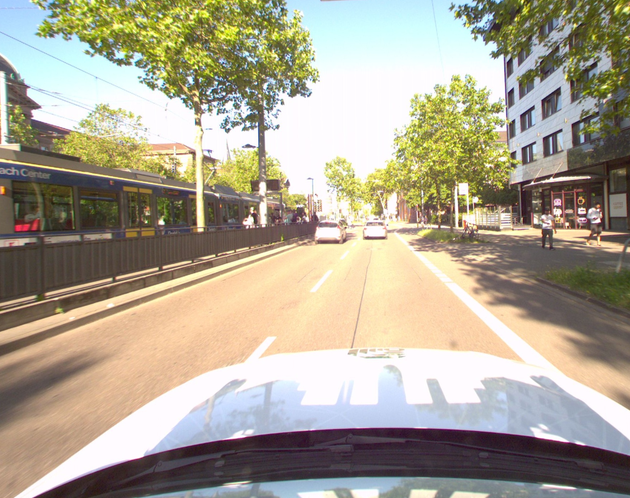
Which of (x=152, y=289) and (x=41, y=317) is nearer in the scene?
(x=41, y=317)

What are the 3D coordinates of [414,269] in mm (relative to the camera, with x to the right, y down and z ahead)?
(3064, 597, 10213)

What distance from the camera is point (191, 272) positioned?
9847 mm

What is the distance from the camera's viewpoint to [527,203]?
31.0 metres

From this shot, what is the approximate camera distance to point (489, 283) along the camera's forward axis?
7593 mm

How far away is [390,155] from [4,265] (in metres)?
27.5

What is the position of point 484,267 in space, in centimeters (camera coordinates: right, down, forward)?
(518, 58, 997)

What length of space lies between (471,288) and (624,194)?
61.9ft

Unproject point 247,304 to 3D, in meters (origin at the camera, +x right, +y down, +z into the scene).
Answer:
(-1.18, 1.00, 6.91)

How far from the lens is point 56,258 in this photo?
20.3ft

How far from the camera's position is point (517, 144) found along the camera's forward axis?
29337 mm

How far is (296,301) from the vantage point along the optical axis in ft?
22.2

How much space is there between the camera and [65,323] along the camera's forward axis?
5.77m

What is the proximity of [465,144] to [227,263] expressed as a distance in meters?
17.6

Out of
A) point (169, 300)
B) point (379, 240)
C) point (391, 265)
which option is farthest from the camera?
point (379, 240)

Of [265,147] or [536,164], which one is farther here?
[536,164]

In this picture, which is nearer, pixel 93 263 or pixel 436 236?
pixel 93 263

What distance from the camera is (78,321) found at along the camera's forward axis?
5.85 meters

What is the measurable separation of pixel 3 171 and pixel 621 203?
27.2 meters

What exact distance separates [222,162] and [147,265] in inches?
2702

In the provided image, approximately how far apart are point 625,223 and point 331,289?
69.4 ft

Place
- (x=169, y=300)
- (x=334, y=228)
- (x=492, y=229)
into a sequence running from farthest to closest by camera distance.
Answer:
(x=492, y=229)
(x=334, y=228)
(x=169, y=300)

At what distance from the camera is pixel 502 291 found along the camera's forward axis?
6.71m
